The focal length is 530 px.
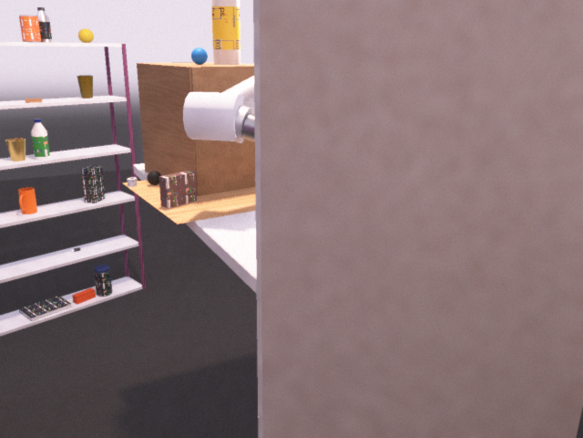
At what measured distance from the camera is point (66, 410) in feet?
6.31

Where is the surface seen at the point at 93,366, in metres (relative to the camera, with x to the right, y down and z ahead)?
(-0.825, 0.613, 2.187)

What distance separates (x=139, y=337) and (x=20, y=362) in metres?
0.49

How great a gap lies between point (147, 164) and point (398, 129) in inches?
37.40

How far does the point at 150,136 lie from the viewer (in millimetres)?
1532

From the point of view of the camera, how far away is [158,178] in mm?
1442

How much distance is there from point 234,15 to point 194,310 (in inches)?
64.37

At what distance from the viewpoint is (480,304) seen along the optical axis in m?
1.10

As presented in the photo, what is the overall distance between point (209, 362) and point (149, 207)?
7.855ft

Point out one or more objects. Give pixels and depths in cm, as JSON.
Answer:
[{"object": "box", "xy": [178, 189], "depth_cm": 126.3}]

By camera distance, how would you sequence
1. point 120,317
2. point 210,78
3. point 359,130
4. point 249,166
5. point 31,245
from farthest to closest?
point 31,245 > point 120,317 > point 249,166 > point 210,78 > point 359,130

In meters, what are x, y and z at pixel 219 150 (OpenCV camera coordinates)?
(-0.185, -0.178, 1.359)

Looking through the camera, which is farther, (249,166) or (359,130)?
(249,166)

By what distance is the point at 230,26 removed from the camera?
142.2cm

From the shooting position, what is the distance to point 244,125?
44.52 inches

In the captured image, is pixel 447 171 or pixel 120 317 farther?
pixel 120 317

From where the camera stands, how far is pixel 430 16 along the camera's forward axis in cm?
83.9

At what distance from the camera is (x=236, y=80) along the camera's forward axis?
1337 millimetres
